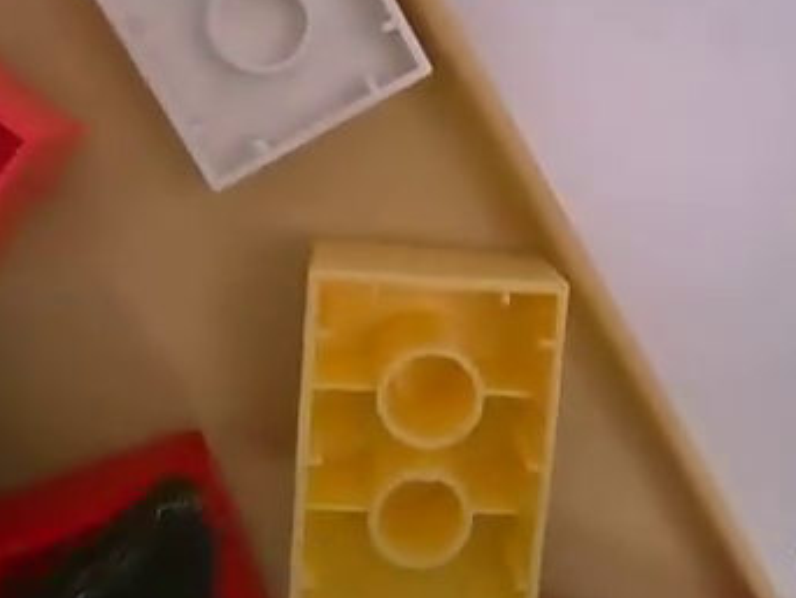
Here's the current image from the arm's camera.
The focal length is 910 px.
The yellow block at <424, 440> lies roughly 1.9 centimeters from the fingertips.
